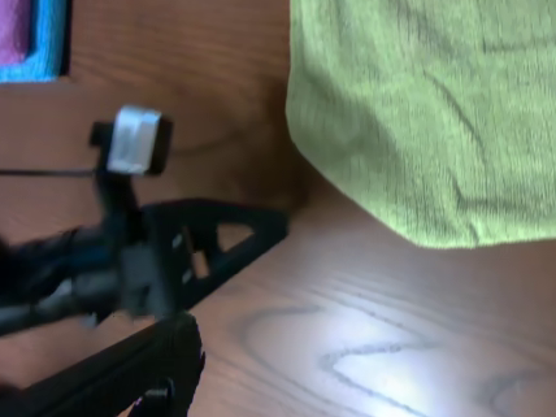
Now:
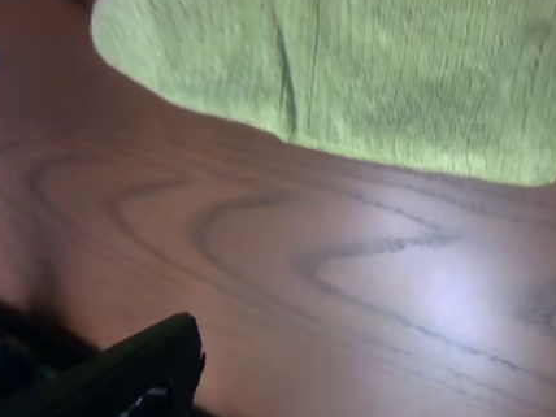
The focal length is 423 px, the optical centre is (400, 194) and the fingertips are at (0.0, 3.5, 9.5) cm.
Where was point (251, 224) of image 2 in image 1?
[287, 326]
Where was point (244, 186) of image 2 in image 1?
[285, 298]
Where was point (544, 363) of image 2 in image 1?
out of view
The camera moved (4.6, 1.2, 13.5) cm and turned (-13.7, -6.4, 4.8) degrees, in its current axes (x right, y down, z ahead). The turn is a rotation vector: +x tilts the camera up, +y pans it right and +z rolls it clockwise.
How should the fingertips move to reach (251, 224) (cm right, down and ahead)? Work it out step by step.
In image 1: (287, 326)
Lens distortion: small
With the camera's turn undone = (287, 326) rotated by (13.7, 6.4, -4.8) degrees = (347, 226)
Shift in x = 347 - 251 = 96 px
Pixels from centre = 347 - 400 = -53 px
Depth = (focal length × move right - pixels from centre × move ahead) / shift = (423 × 4.6 - (-53) × 13.5) / 96 = (1945.8 - (-715.5)) / 96 = 2661.3 / 96 = 27.7 cm
Right of the camera = (x - centre x) × depth / focal length = (251 - 400) × 27.7 / 423 = -9.8 cm
Down from the camera = (y - centre y) × depth / focal length = (224 - 194) × 27.7 / 423 = 2.0 cm
From the fingertips = (right, down, depth) - fingertips = (-9.8, 2.0, 27.7) - (0.0, 3.5, 9.5) = (-9.8, -1.5, 18.2) cm
Is that point where the fingertips would close? no
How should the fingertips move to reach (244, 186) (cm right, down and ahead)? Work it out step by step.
In image 1: (285, 298)
Lens distortion: small
With the camera's turn undone = (285, 298) rotated by (13.7, 6.4, -4.8) degrees = (342, 200)
Shift in x = 342 - 244 = 98 px
Pixels from centre = 342 - 400 = -58 px
Depth = (focal length × move right - pixels from centre × move ahead) / shift = (423 × 4.6 - (-58) × 13.5) / 98 = (1945.8 - (-783)) / 98 = 2728.8 / 98 = 27.8 cm
Right of the camera = (x - centre x) × depth / focal length = (244 - 400) × 27.8 / 423 = -10.3 cm
Down from the camera = (y - centre y) × depth / focal length = (186 - 194) × 27.8 / 423 = -0.5 cm
From the fingertips = (right, down, depth) - fingertips = (-10.3, -0.5, 27.8) - (0.0, 3.5, 9.5) = (-10.3, -4.0, 18.3) cm
Is that point where the fingertips would close? no
